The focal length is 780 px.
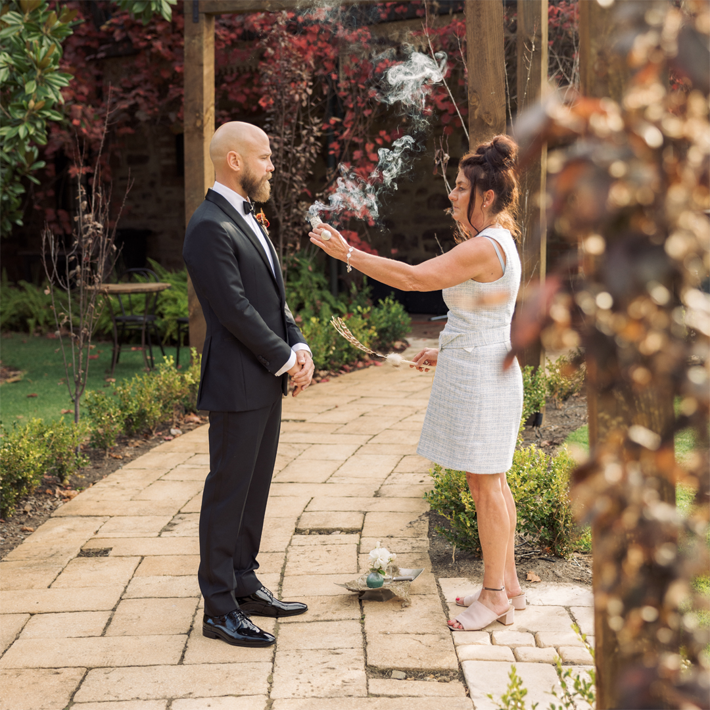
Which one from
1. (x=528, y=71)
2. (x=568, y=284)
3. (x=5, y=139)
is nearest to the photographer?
(x=568, y=284)

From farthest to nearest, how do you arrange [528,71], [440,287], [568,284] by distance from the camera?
1. [528,71]
2. [440,287]
3. [568,284]

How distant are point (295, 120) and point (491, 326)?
5.30 meters

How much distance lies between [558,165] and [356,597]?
2.36 meters

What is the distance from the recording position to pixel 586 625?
2.72 metres

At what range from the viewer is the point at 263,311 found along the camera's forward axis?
9.16 ft

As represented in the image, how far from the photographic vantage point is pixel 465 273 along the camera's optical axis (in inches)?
100.0

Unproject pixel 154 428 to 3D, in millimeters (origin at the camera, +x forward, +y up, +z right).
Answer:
(5367, -509, -1383)

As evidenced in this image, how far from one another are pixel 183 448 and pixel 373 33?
19.3 feet

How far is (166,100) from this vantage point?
973 centimetres

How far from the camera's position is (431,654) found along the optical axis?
8.33 feet

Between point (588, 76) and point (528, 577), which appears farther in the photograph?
point (528, 577)

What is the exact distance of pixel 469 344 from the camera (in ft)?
8.67

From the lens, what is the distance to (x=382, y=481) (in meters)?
4.29

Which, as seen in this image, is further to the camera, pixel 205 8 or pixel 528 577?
pixel 205 8

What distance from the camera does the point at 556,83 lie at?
7484mm

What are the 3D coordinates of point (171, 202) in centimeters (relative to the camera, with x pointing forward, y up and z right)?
(1186, 232, -280)

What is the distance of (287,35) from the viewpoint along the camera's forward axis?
24.3ft

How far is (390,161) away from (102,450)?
4902mm

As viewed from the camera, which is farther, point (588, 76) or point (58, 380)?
point (58, 380)

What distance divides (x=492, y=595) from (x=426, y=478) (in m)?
1.61

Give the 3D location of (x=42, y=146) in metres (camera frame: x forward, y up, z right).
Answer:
(11.31, 3.03, -4.54)

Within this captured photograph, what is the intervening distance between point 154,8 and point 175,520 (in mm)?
4527
